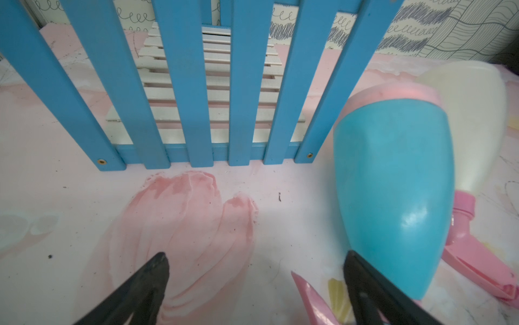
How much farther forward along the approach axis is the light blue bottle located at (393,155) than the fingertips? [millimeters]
Around 44 mm forward.

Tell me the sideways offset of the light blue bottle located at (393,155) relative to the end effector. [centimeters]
About 8.9 cm to the right, I think.

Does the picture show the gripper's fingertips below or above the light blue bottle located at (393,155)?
In the picture, the gripper's fingertips are below the light blue bottle located at (393,155).

